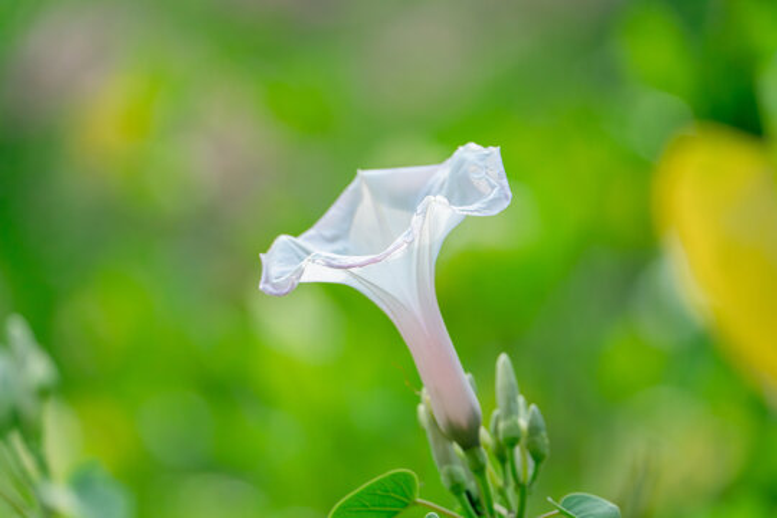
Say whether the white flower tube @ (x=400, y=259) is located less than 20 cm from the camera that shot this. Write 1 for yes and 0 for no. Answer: 0
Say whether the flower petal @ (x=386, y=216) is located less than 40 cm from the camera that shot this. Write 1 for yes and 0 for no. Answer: 1
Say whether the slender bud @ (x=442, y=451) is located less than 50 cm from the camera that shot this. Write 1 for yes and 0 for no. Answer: 1
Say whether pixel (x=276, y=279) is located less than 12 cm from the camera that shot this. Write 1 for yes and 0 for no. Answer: 0
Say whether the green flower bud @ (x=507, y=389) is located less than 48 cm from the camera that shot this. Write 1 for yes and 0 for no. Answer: 1
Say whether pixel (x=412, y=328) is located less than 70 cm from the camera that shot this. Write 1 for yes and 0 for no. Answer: 1
